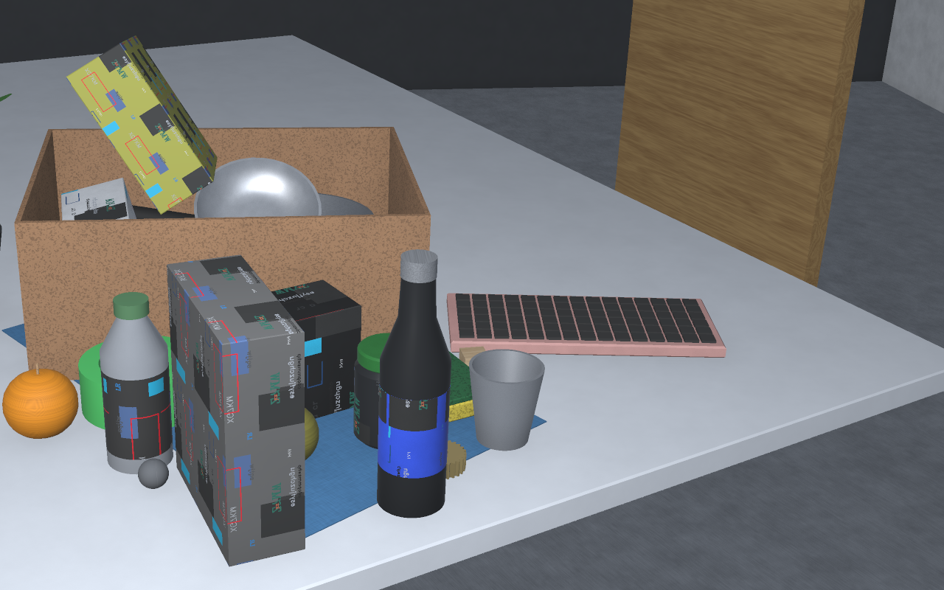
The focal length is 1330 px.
### the bottle at (414, 397) or pixel (504, 372) nearer to camera
The bottle at (414, 397).

### Tell me: pixel (455, 349) or the box at (238, 406), which is nearer the camera?
The box at (238, 406).

### Tell me the distance from the viewpoint to the ball at (153, 473).
115.4 centimetres.

### Quick one: how much further out is pixel (652, 350) than pixel (198, 380)?
37.8 centimetres.

### Determine the distance from the ball at (153, 473) to pixel (504, 372).
34.3 centimetres.

### In the actual world, the bottle at (414, 397) is how far from pixel (198, 380)?
17.5 centimetres.

### Check: pixel (400, 108) nearer than 510 centimetres to camera? Reply YES or NO.
YES.

